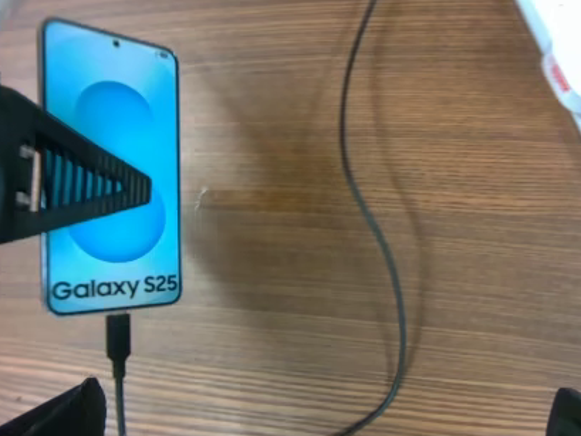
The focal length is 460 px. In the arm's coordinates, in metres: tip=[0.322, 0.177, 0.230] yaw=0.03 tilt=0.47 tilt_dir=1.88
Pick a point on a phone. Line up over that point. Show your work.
Phone: at (108, 83)
Where the gripper would land: (374, 297)
Gap right in the picture ≈ -0.131 m
Gap up in the picture ≈ 0.118 m
Picture right, in the arm's axes = (cos(yaw), sin(yaw)) = (cos(0.03), sin(0.03)) = (1.000, 0.030)
Picture up, in the arm's axes = (-sin(yaw), cos(yaw)) = (-0.030, 1.000)
Move = gap right × picture right + gap up × picture up = -0.131 × (1.000, 0.030) + 0.118 × (-0.030, 1.000) = (-0.135, 0.114) m
Target = tip + move = (0.322, 0.177) + (-0.135, 0.114) = (0.187, 0.291) m
Length of the move = √((-0.135)² + 0.114²) = 0.177 m
Lined up before the move (within 0.02 m)? 0.177 ≥ 0.02, so no
